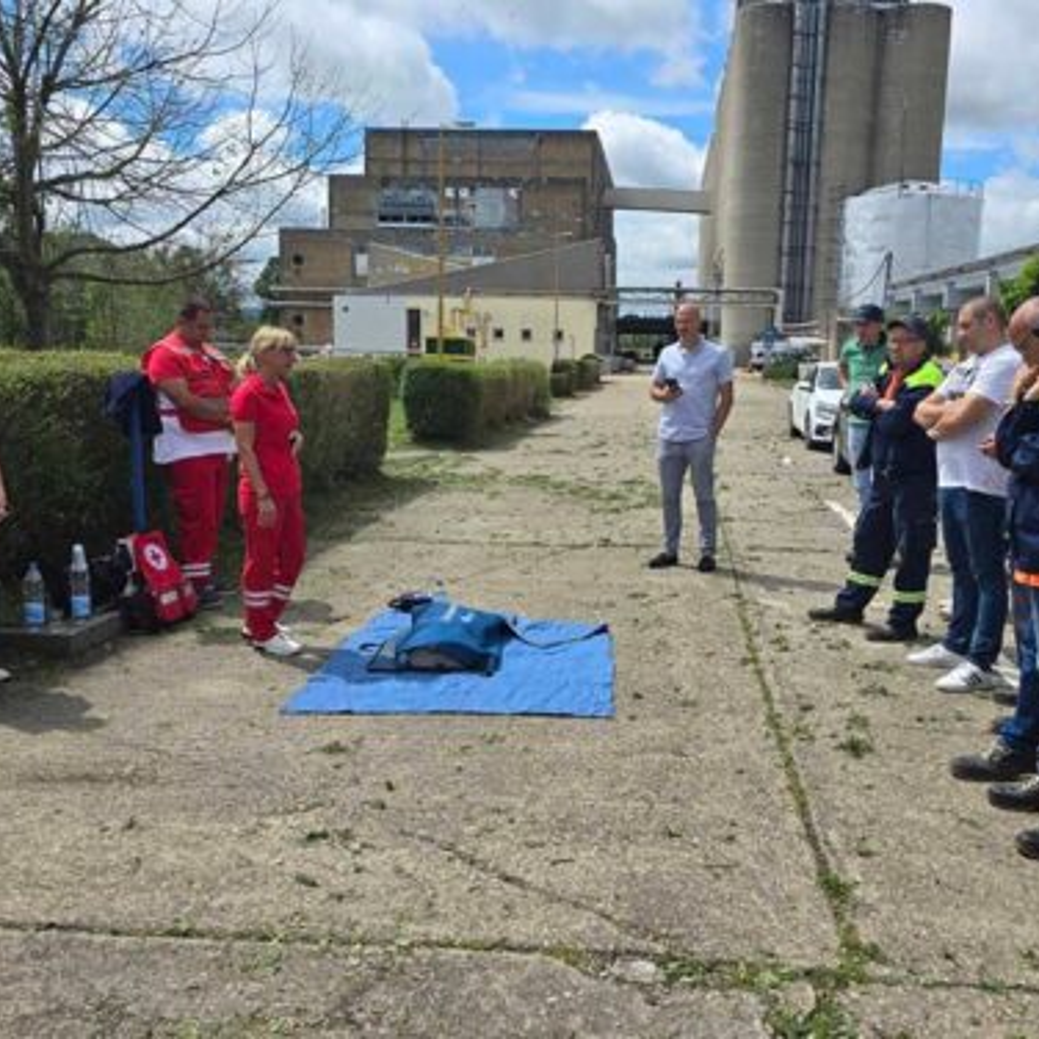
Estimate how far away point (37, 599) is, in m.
6.258
